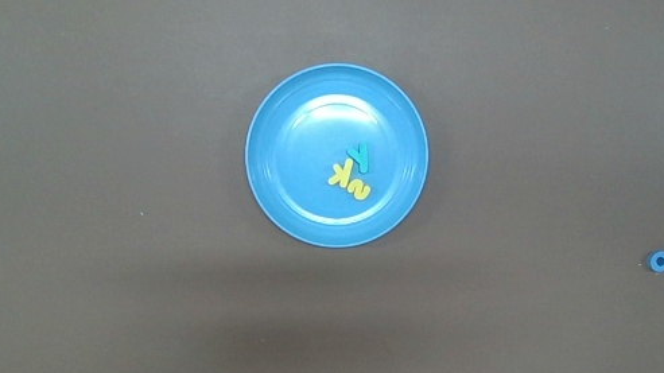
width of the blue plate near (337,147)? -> approx. 0.197 metres
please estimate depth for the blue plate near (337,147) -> approx. 0.580 metres
